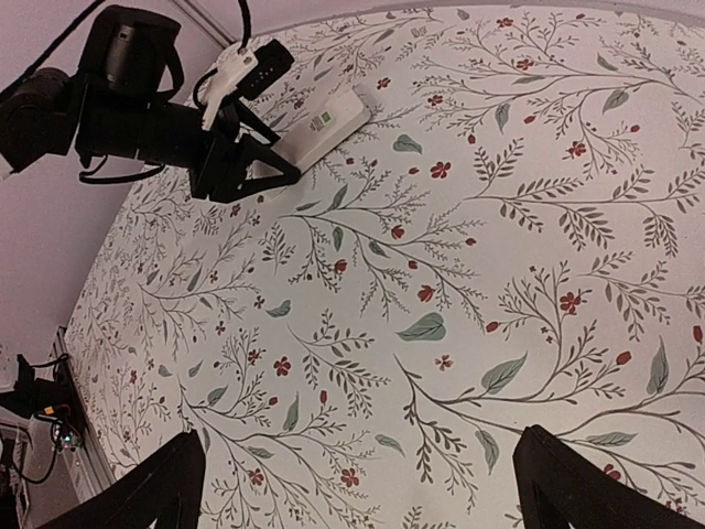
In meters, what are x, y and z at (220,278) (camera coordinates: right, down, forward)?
(-0.139, 0.015, 0.375)

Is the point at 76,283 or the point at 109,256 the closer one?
the point at 109,256

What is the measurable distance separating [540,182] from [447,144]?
0.280 ft

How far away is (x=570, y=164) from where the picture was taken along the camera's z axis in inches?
9.02

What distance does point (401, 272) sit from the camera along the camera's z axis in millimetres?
269

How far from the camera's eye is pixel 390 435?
0.745 ft

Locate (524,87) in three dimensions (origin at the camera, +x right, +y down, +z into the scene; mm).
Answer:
(143, -148, 271)

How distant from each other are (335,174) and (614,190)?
0.24 metres

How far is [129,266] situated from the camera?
0.52 metres

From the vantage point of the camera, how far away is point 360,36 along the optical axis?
0.42m

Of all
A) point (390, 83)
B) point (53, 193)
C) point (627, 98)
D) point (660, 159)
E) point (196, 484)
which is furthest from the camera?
point (53, 193)

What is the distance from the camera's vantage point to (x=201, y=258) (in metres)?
0.41

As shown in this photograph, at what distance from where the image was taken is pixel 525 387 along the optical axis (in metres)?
0.20

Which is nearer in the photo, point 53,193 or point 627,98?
point 627,98

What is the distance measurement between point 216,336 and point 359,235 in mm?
174

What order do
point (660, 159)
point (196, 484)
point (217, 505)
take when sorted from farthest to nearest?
point (217, 505) → point (660, 159) → point (196, 484)

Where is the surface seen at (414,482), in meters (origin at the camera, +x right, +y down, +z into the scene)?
(0.038, 0.137, 0.207)

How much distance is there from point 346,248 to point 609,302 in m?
0.20

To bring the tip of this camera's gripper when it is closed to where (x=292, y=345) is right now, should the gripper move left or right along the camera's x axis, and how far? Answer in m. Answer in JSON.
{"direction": "left", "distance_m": 0.051}

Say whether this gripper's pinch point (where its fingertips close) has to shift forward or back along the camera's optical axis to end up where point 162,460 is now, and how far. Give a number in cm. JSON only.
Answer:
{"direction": "back", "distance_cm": 1.9}

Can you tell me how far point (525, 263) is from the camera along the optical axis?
0.733 feet

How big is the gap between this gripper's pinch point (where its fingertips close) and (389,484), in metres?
0.15

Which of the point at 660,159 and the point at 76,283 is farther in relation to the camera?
the point at 76,283

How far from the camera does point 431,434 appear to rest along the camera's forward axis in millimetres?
214

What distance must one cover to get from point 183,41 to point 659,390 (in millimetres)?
922

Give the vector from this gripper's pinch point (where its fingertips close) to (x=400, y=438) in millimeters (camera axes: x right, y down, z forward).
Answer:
(28, 59, 130)

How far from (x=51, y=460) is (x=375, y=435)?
0.68m
